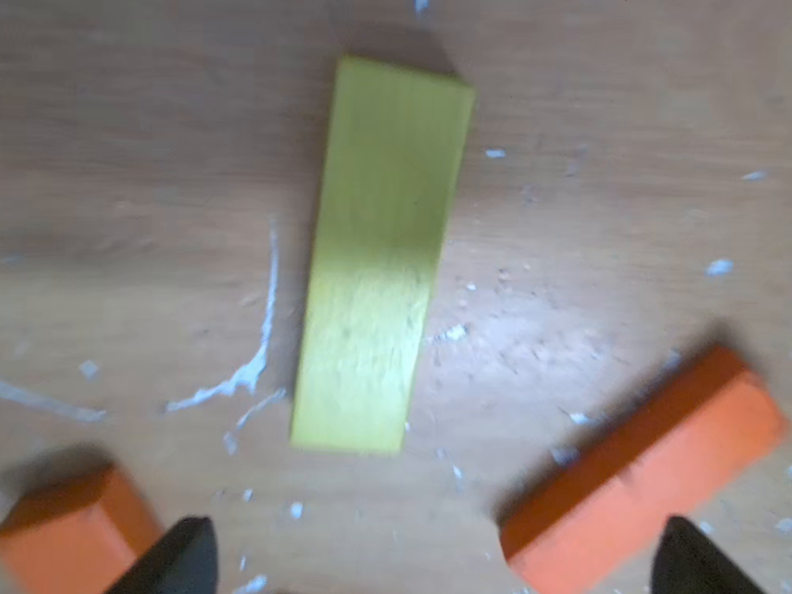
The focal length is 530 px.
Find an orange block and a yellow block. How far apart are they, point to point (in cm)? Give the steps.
Orange block: pixel (712, 425), depth ≈ 15.2 cm
Yellow block: pixel (401, 110), depth ≈ 11.1 cm
Offset in the image plane ≈ 11.5 cm
Depth offset = 15.2 − 11.1 = 4.1 cm
Distance = √(offset in the image plane² + depth offset²) = √(11.5² + 4.1²) = 12.2 cm
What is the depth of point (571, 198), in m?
0.136
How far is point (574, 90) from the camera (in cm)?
12.6
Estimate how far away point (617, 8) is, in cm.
12.1
